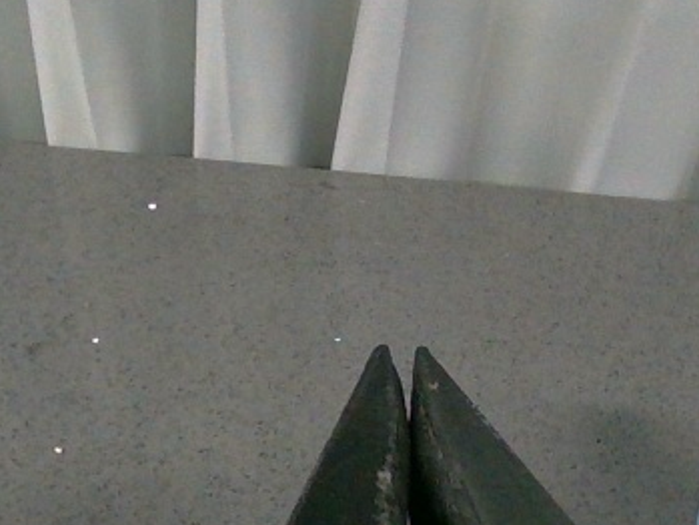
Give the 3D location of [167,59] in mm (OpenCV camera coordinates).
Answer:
(-155, -173, 663)

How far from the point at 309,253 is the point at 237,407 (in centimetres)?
15.7

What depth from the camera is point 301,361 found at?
1.600 feet

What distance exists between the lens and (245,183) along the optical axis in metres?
0.66

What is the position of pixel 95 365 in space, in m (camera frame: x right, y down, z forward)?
(-0.151, 0.061, 0.473)

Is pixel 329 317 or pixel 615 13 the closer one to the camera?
pixel 329 317

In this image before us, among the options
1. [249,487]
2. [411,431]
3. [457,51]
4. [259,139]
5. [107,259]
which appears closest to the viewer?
[411,431]

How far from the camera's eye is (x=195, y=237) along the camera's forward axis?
1.933 feet

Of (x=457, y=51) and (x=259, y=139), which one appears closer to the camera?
(x=457, y=51)

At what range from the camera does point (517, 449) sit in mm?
443

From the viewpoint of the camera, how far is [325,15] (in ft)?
2.02

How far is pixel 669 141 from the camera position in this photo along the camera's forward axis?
2.091ft

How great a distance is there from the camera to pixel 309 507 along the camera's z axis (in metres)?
0.07

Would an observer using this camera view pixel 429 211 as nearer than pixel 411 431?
No

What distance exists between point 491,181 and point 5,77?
437 millimetres

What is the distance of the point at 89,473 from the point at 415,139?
1.208ft

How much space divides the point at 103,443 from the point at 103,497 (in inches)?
1.36

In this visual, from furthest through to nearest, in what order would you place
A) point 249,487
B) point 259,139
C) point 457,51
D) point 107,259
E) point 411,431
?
point 259,139
point 457,51
point 107,259
point 249,487
point 411,431

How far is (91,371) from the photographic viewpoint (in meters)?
0.47

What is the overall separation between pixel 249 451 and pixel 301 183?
28.3 centimetres

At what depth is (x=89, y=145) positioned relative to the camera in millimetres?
679

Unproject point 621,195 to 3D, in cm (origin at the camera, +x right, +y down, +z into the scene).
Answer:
(22.5, -5.6, 66.9)

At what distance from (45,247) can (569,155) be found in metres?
0.42
